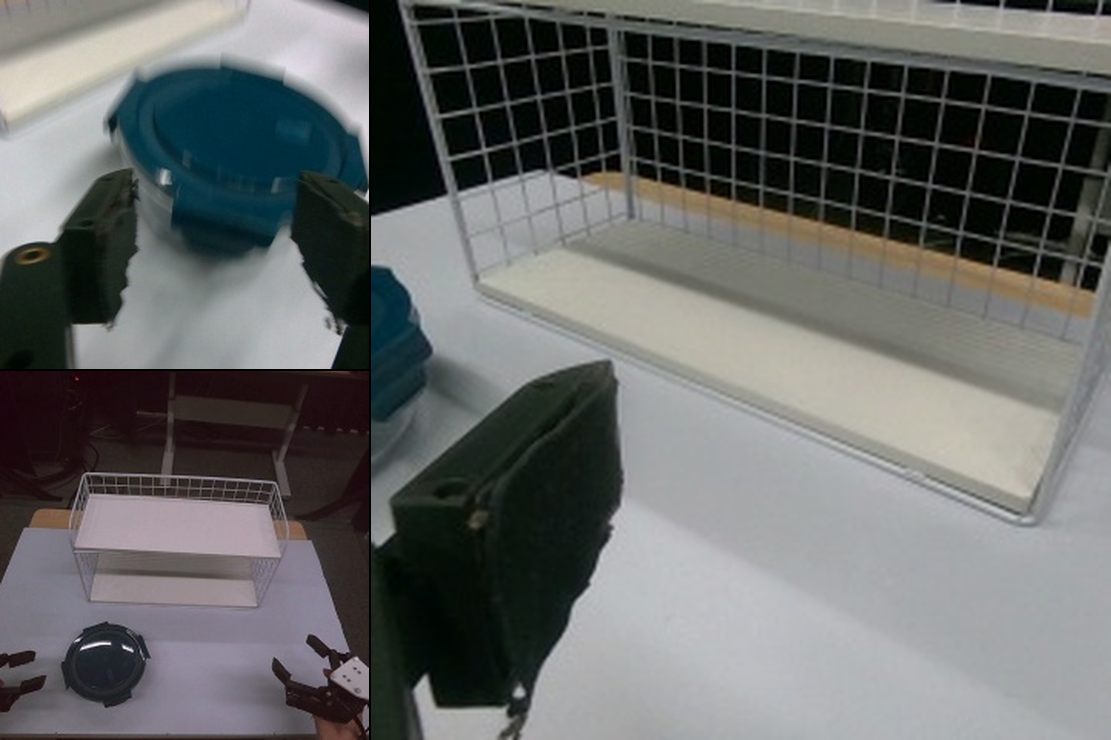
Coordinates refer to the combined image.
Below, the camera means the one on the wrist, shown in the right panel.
- Depth check: which is nearer the camera, the point at (x=900, y=371) or the rack at (x=841, y=248)?
A: the rack at (x=841, y=248)
B: the point at (x=900, y=371)
- B
- Range to the point at (x=678, y=501)?
A: 12.4 in
B: 24.6 in
C: 6.2 in
D: 3.1 in
- A
- For this image, determine the depth of the point at (x=779, y=507).
A: 49.7 in
B: 100.4 in
C: 12.2 in
D: 24.6 in
- C
- Distance between the point at (x=692, y=694) and the point at (x=678, y=501) please
A: 7.7 in
B: 15.6 in
C: 3.8 in
- C
